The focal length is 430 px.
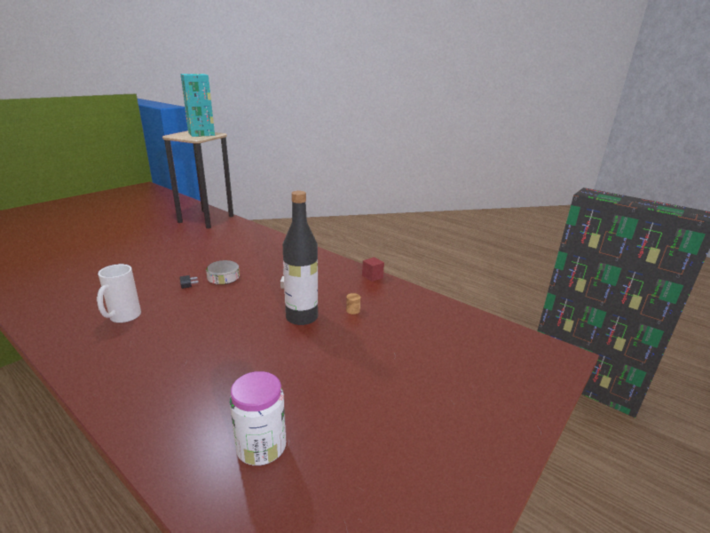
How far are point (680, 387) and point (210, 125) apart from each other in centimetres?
209.0

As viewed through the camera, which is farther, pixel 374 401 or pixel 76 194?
pixel 76 194

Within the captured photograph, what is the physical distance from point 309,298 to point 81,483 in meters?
0.99

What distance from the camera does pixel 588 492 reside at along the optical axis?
1.33 meters

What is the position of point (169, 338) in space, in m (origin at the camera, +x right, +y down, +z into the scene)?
(-0.401, 0.154, 0.925)

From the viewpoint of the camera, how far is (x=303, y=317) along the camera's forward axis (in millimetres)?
976

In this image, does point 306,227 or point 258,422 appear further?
point 306,227

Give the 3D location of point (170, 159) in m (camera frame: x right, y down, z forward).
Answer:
(-0.614, -0.356, 1.430)

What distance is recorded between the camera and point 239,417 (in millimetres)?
605

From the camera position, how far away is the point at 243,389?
0.62 metres

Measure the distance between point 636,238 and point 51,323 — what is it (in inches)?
66.25

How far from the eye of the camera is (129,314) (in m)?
0.97

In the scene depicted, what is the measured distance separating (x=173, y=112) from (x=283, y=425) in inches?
62.99

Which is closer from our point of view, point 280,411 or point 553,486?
point 280,411

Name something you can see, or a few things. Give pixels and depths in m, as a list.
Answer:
- block (373, 269): 1.167 m
- bottle (300, 266): 0.917 m
- can (223, 272): 1.129 m
- jar (258, 417): 0.601 m

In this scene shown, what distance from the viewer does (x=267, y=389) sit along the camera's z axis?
621 millimetres

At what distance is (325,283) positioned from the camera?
3.818 feet

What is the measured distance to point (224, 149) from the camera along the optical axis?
1492mm
